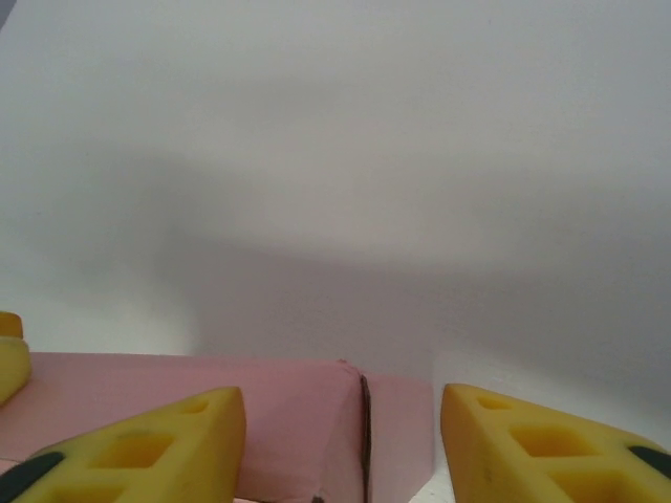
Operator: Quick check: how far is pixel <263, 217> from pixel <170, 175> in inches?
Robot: about 3.6 inches
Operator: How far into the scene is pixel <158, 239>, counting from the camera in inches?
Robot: about 11.0 inches
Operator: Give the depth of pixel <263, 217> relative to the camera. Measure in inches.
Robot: about 9.9 inches
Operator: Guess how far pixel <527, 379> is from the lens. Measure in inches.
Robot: about 6.9 inches
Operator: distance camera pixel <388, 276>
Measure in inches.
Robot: about 8.4 inches
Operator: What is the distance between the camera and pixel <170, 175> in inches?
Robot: about 11.5 inches
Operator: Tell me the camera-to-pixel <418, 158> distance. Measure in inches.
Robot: about 8.8 inches
